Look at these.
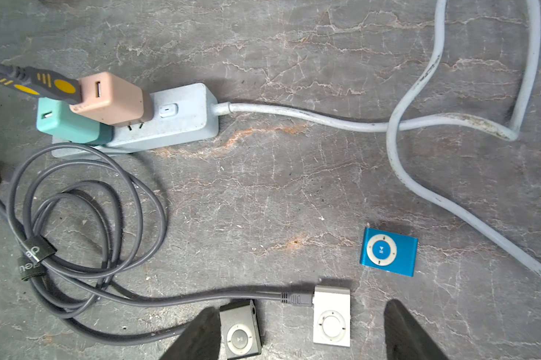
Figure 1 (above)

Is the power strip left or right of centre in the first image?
Left

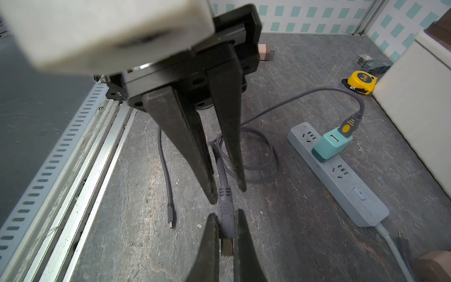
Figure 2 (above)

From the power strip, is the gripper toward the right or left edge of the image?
Left

